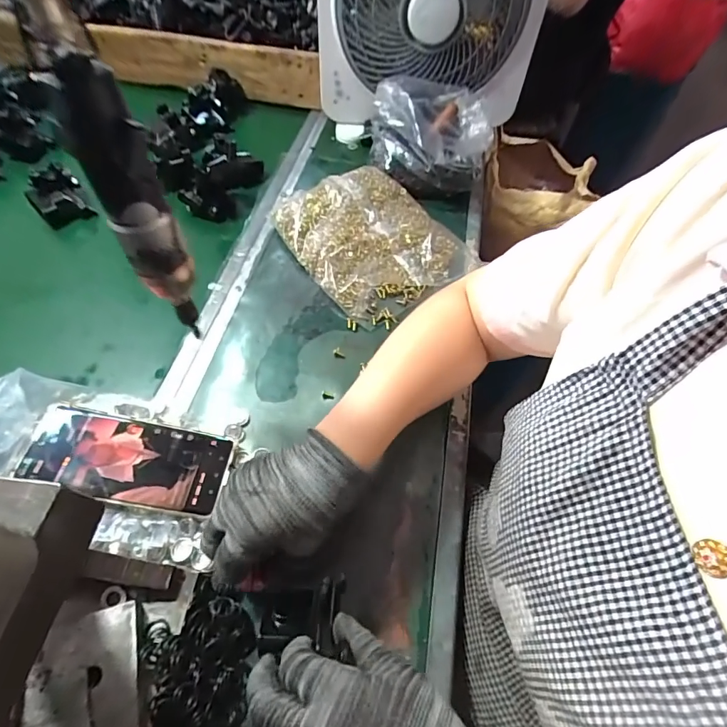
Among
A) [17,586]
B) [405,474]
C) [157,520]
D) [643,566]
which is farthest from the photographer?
[405,474]

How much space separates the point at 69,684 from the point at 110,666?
0.024 metres

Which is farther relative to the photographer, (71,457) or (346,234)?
(346,234)

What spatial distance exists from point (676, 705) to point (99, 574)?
13.53 inches

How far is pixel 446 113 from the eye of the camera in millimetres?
647

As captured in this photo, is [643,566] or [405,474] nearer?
[643,566]

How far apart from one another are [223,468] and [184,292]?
166 mm

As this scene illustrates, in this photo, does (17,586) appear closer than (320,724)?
Yes

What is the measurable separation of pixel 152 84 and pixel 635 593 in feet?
3.592

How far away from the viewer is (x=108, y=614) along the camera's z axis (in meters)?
0.310

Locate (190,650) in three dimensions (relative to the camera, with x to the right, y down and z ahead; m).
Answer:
(-0.124, 0.205, 0.313)

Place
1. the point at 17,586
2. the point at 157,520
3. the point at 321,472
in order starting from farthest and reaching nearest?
the point at 157,520
the point at 321,472
the point at 17,586

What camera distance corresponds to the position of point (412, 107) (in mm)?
575

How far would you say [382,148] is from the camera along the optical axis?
0.634 m

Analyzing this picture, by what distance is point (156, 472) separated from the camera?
384 mm

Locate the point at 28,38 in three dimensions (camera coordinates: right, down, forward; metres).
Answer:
(-0.156, -0.151, 0.203)

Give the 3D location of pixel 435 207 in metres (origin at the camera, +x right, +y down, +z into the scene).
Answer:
(0.110, -0.237, 0.661)

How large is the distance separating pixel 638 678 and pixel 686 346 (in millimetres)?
148

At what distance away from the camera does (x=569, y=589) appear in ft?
0.733

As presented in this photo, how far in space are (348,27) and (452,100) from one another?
19.8cm

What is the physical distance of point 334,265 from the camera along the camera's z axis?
0.558 metres

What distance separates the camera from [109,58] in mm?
839

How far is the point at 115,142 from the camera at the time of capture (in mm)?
235
